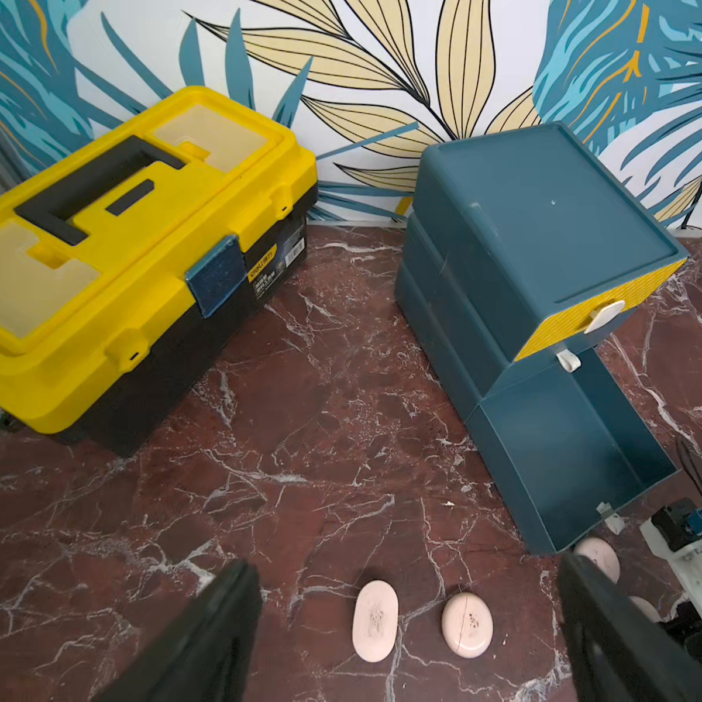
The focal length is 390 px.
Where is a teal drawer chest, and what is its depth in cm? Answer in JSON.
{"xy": [532, 243], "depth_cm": 34.4}
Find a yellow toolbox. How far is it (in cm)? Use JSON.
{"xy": [89, 267], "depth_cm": 31.1}
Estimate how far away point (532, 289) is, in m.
0.32
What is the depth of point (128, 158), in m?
0.38
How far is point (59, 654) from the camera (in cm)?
33.1
